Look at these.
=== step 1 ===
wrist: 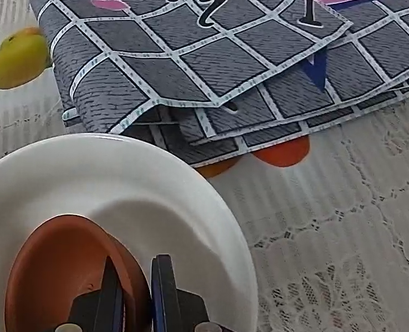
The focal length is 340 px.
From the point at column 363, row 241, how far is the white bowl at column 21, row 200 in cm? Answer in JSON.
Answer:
{"estimate_cm": 16.1}
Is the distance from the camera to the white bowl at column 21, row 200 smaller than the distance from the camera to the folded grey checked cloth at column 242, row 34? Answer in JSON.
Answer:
{"estimate": true}
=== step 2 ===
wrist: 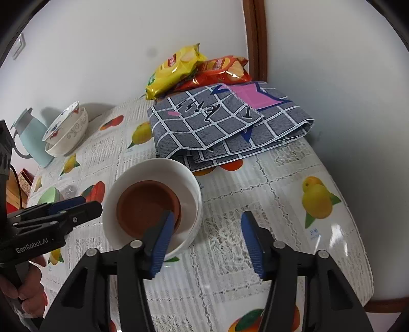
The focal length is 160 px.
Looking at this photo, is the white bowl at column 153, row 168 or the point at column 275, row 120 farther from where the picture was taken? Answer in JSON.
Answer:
{"estimate": "point at column 275, row 120"}
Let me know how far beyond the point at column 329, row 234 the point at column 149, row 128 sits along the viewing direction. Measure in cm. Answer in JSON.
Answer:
{"estimate_cm": 16.9}
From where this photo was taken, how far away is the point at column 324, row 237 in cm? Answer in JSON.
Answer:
{"estimate_cm": 14.4}
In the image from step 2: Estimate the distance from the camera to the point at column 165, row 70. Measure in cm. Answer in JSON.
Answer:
{"estimate_cm": 32.5}
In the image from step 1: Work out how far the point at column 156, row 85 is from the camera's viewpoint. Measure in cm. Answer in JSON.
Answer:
{"estimate_cm": 14.7}
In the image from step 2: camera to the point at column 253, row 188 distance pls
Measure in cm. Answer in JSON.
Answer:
{"estimate_cm": 20.6}
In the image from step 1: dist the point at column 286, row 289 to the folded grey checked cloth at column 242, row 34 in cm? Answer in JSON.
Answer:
{"estimate_cm": 14.3}
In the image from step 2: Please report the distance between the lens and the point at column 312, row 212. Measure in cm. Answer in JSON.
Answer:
{"estimate_cm": 16.4}
